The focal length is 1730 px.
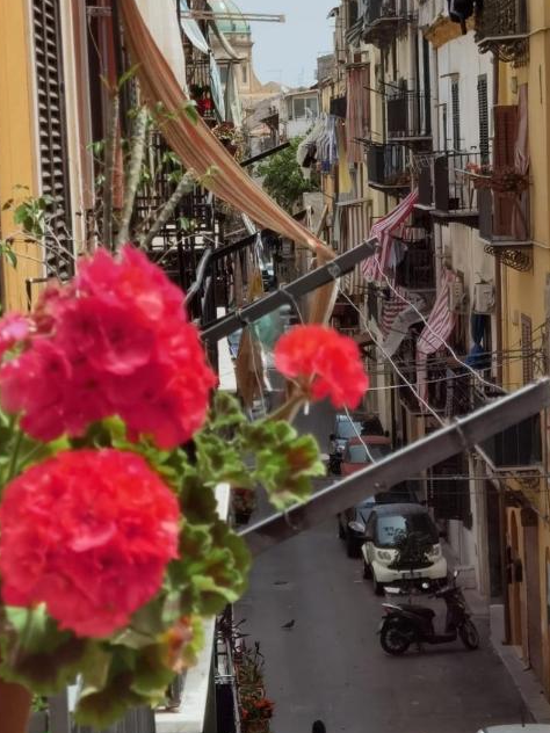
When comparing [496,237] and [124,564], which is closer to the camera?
[124,564]

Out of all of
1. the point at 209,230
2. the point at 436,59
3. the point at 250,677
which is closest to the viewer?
the point at 209,230

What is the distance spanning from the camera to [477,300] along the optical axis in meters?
28.9

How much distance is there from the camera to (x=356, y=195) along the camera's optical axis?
177 feet

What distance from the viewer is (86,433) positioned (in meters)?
2.06

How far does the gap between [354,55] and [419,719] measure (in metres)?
34.3

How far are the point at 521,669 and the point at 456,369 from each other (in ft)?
18.7

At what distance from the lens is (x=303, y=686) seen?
22.9 meters

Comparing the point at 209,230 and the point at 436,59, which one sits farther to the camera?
the point at 436,59

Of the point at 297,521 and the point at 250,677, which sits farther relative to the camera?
the point at 250,677

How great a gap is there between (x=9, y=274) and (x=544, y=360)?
639 inches

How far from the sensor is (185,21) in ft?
55.6

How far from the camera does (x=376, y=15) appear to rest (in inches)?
1640

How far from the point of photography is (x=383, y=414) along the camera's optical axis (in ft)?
155

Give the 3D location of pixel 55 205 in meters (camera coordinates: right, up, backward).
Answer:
(-1.07, 0.78, -8.37)

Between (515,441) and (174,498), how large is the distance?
67.9 feet

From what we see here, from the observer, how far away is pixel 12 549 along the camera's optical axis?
5.78 ft

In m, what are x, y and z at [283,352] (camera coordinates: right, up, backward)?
(0.01, 0.02, -2.41)

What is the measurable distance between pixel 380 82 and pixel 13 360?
44426mm

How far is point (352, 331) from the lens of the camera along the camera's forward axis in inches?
2089

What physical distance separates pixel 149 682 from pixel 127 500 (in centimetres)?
45

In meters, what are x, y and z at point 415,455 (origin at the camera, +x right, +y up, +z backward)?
(0.25, -0.16, -3.05)

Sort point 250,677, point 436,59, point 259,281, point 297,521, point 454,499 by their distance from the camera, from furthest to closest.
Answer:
point 436,59 → point 454,499 → point 259,281 → point 250,677 → point 297,521
